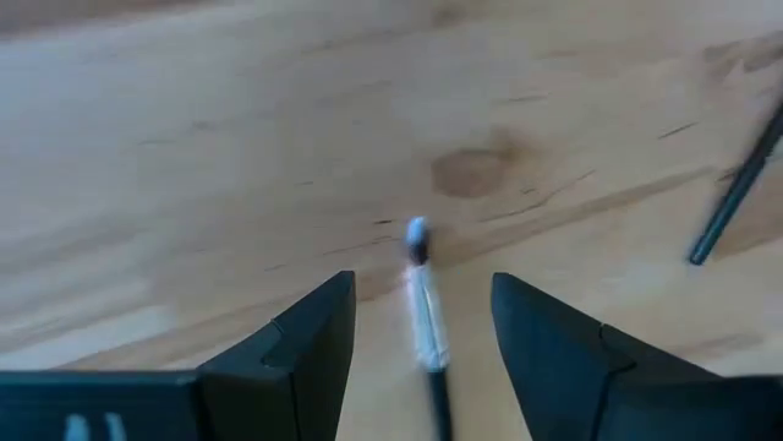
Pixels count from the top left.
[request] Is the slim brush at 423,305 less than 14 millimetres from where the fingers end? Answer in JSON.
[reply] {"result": false}
